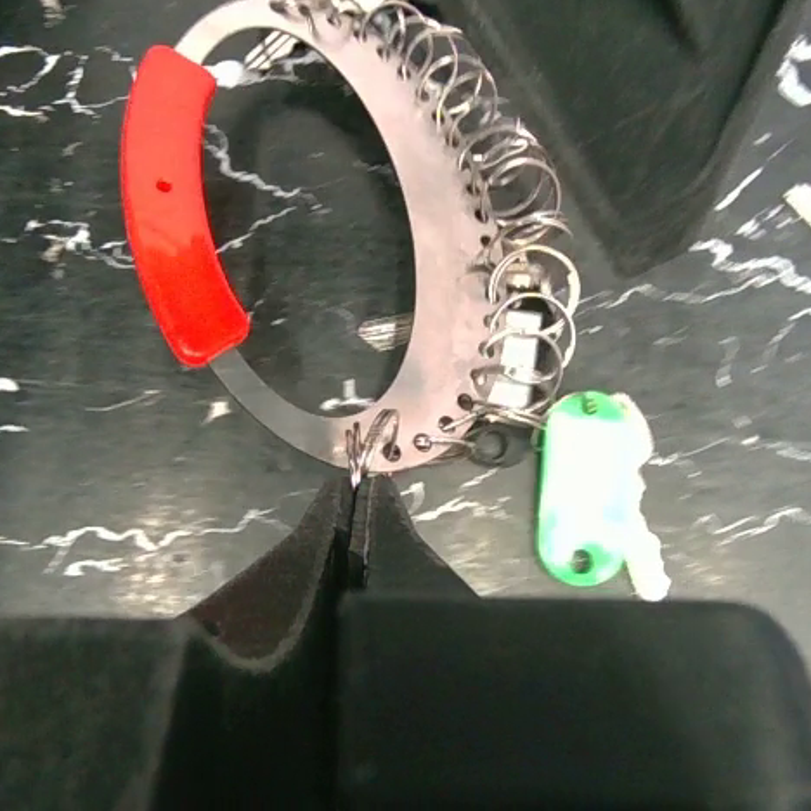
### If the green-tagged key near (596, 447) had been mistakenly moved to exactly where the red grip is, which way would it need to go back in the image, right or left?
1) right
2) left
1

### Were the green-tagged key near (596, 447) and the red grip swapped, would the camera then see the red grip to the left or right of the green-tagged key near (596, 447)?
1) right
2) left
1

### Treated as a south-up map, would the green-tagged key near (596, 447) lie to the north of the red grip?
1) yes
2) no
1

